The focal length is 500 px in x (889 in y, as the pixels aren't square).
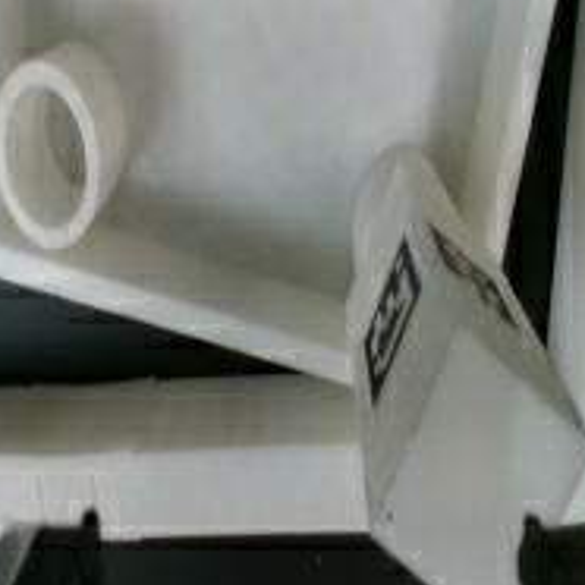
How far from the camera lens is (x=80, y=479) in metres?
0.175

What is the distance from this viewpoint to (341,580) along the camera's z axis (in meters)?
0.217

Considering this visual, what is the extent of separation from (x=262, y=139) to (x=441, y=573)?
0.340 ft

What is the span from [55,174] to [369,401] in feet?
0.390

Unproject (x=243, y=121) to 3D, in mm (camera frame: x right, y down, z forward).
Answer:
(-17, -34, 173)

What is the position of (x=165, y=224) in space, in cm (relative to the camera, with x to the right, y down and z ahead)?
(-4.7, -1.4, 18.0)

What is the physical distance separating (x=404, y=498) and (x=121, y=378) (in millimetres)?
133

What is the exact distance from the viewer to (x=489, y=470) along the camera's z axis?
0.319 ft

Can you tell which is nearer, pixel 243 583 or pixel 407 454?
pixel 407 454

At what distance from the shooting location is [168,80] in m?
0.170

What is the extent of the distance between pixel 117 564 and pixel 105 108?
0.383 feet

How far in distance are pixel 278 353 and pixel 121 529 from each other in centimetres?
6.9

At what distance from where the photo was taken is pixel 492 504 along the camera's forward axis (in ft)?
0.324

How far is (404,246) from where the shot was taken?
12.5 cm

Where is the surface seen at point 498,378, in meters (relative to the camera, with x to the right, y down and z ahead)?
(0.038, 0.009, 0.093)

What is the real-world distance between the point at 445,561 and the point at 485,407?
21 millimetres

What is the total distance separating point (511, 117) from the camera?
14.9 centimetres

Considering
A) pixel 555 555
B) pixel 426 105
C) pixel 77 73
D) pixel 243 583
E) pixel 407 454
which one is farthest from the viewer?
pixel 243 583

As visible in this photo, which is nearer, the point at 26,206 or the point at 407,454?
the point at 407,454

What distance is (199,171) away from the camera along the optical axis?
0.176 meters

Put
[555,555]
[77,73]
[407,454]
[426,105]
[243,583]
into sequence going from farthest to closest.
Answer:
1. [243,583]
2. [426,105]
3. [77,73]
4. [407,454]
5. [555,555]

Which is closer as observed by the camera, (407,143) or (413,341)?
(413,341)

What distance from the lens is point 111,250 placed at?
0.560 ft
